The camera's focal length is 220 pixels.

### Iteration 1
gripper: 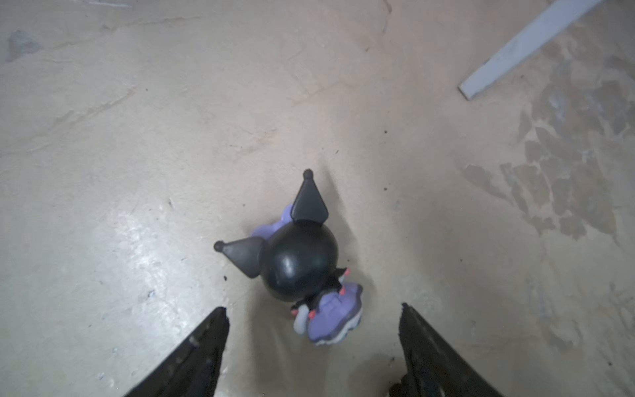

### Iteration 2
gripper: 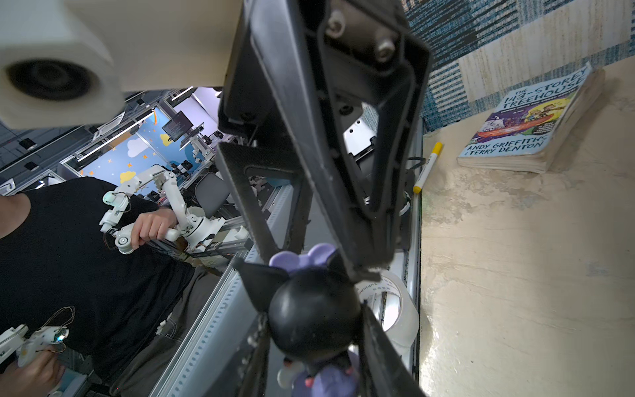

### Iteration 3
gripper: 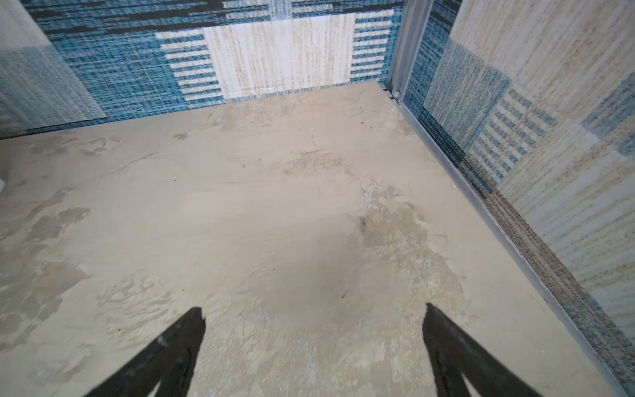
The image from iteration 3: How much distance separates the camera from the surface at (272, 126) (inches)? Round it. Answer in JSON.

{"result_in": 15}

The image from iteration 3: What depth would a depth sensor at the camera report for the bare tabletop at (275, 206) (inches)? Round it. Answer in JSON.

{"result_in": 11}

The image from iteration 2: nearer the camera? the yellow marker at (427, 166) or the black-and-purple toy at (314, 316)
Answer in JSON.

{"result": "black-and-purple toy"}

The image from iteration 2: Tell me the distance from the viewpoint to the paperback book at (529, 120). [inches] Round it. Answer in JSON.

{"result_in": 15}

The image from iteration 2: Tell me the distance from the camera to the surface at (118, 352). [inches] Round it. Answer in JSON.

{"result_in": 27}

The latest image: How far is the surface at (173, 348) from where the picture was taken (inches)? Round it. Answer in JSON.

{"result_in": 3}

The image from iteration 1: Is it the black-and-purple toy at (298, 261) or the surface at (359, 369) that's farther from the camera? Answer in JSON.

{"result": "surface at (359, 369)"}

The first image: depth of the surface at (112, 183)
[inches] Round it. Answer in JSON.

{"result_in": 5}

